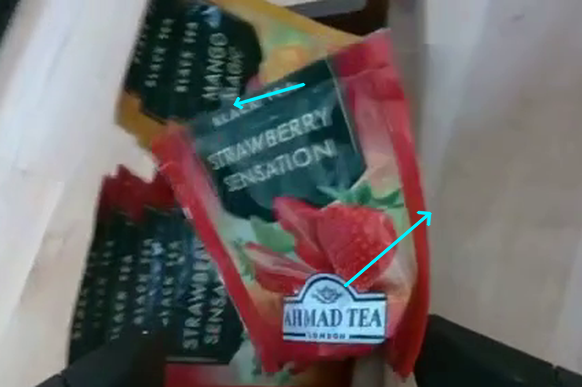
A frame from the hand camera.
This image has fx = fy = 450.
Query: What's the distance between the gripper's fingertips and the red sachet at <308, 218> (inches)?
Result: 1.1 inches away.
